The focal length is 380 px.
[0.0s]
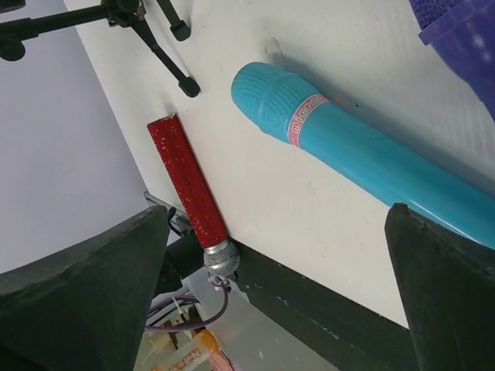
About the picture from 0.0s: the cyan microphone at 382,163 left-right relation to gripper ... Right
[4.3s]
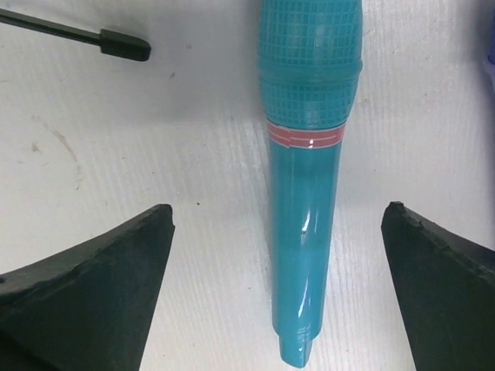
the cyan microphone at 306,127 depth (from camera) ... 16.0 centimeters
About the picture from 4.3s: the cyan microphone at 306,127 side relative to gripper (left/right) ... Right
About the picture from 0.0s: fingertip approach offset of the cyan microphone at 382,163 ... 5.1 centimeters
